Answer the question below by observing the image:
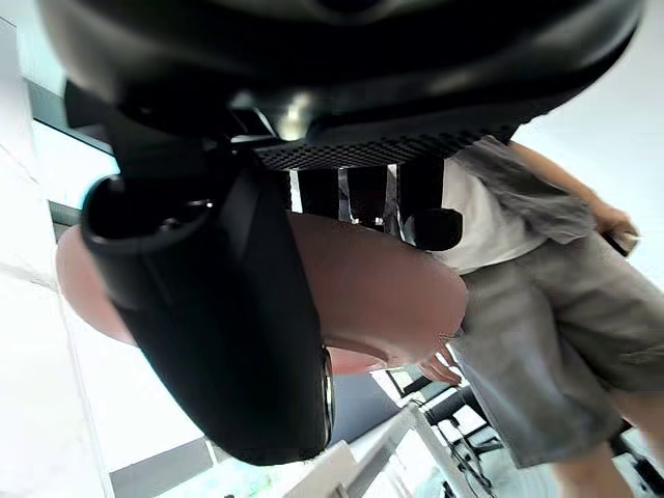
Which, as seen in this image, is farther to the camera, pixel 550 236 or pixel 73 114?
pixel 550 236

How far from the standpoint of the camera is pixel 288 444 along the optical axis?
0.252 feet

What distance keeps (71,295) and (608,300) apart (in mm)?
739

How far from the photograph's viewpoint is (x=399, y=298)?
0.346 feet

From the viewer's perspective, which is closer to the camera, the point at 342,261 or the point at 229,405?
the point at 229,405

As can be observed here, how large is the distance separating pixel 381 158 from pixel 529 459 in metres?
0.701

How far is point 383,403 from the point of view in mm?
1007

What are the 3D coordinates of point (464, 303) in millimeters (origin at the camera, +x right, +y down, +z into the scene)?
(53, 20, 130)

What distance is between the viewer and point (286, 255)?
0.067m

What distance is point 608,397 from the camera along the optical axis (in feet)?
1.782

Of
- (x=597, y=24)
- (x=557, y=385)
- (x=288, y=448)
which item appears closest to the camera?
(x=597, y=24)

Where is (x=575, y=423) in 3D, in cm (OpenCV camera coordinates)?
(40.6, 28.7, 53.1)

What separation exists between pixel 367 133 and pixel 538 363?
656 millimetres

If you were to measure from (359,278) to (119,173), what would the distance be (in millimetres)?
66

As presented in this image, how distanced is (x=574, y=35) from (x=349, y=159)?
5.3 centimetres

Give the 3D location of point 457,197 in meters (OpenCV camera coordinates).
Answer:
(0.217, -0.102, 0.565)

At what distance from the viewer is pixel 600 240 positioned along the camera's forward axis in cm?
60.7

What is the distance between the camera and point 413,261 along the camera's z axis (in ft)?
0.361

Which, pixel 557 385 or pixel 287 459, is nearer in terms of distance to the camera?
pixel 287 459

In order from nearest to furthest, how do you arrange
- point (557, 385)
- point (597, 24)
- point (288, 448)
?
point (597, 24), point (288, 448), point (557, 385)

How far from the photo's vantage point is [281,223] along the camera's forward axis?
0.219 feet

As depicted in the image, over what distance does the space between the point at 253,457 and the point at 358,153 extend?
0.080m

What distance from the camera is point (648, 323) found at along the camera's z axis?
53.2cm
